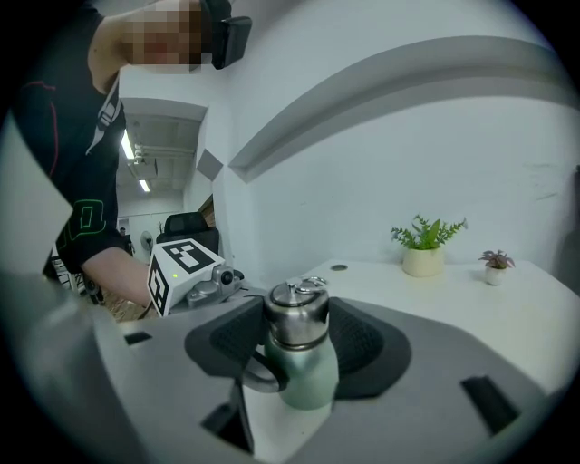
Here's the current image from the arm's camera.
Q: How far away does the steel lid at x=297, y=316 sit from the point where this was shot? (Unit: centimetres)
A: 9.4 centimeters from the camera.
Q: Estimate the camera's range to the spot at pixel x=189, y=156. (Unit: centimetres)
A: 234.6 centimeters or so.
Q: Of the two, the spot at pixel x=360, y=130 and the spot at pixel x=269, y=212, which one is farther back?
A: Farther: the spot at pixel x=269, y=212
